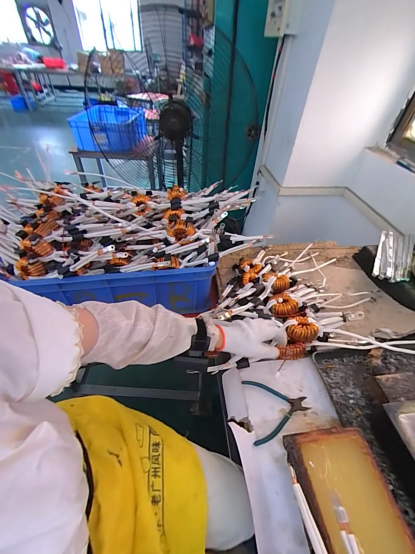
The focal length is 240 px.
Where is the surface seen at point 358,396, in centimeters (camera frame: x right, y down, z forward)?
(34.7, 27.4, 55.2)

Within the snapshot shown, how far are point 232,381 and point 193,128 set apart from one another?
1089 mm

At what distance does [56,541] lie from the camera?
0.19 meters

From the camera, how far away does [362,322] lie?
2.392 ft

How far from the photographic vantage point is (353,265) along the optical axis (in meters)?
0.94

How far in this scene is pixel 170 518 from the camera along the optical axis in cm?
41.9

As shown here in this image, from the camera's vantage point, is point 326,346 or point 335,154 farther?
point 335,154

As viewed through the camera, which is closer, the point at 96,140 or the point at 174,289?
the point at 174,289

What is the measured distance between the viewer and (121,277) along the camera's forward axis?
2.074ft

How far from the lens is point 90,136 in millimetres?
1733

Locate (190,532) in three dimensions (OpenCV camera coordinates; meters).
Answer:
(-0.029, 0.434, 0.410)

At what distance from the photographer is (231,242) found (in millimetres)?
663

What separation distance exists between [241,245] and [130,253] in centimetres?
32.6

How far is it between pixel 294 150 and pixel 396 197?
20.80 inches

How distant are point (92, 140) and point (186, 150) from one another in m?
0.95

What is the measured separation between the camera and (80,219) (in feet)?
2.20

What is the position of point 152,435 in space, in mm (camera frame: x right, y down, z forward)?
(-107, 307, 468)

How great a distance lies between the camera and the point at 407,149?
110.2 cm

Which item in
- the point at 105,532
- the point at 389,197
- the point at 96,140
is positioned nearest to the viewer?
the point at 105,532

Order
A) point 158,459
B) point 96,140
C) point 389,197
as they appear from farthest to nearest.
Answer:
point 96,140
point 389,197
point 158,459

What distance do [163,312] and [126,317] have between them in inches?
2.90

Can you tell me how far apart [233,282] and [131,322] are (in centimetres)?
46.2

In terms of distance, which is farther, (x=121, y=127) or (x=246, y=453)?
(x=121, y=127)
